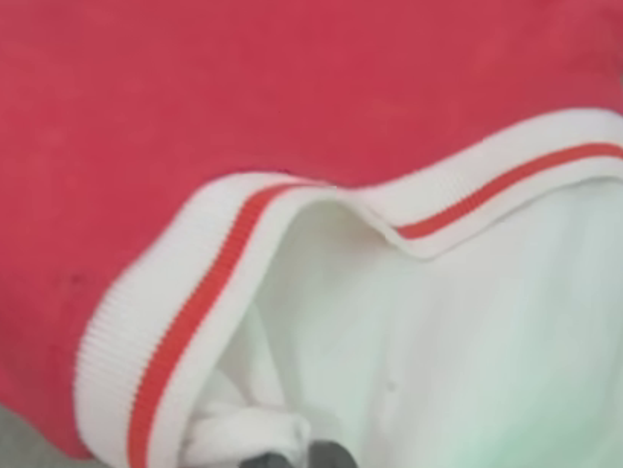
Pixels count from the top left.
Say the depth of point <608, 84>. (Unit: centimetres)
17.3 cm
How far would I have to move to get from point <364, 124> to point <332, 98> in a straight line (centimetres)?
1.0 cm
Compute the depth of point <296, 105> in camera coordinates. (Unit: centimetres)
16.9 cm
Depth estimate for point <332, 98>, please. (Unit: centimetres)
17.0 cm
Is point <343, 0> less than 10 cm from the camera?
no
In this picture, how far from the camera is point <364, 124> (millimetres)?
166 mm
